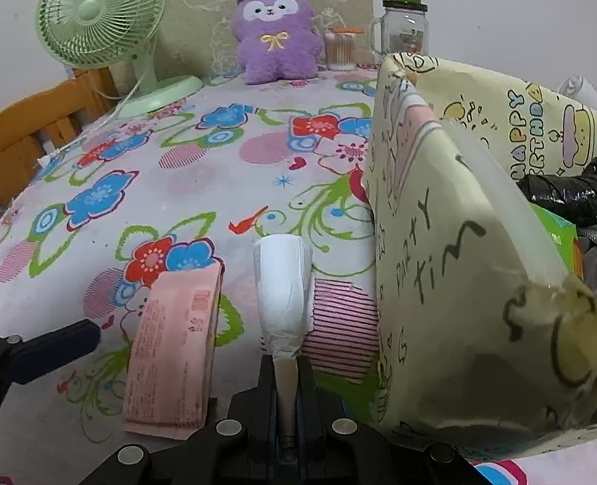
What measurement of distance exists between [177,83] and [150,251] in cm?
43.3

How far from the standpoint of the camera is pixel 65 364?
11.3 cm

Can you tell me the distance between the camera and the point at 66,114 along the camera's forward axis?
0.559 m

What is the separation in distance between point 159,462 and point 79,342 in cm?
9.7

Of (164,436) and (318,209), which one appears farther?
(318,209)

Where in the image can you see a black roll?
(591,188)

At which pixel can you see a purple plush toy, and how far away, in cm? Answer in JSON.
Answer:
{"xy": [276, 36], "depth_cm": 42.3}

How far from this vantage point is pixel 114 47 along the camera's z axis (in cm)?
34.5

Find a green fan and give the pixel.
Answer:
(102, 15)

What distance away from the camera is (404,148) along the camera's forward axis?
0.078 m

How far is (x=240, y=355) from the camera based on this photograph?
0.439 ft

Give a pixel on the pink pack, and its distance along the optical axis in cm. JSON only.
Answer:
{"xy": [174, 351], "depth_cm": 12.8}

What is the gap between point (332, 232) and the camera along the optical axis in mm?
189

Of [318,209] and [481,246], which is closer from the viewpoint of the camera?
[481,246]

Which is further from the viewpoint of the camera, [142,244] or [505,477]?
[142,244]

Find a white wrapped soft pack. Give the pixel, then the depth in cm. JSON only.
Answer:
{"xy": [283, 285], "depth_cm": 12.2}

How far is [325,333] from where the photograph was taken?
0.139m

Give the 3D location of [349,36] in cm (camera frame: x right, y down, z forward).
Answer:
(8.9, -35.3, 44.3)

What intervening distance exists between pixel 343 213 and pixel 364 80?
0.352 m

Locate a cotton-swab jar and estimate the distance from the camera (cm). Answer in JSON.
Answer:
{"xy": [340, 48], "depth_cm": 47.2}

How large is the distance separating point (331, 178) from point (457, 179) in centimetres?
18.6

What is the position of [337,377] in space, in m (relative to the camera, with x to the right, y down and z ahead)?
(0.017, 0.057, 0.123)

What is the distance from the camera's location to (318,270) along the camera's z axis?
16.7cm
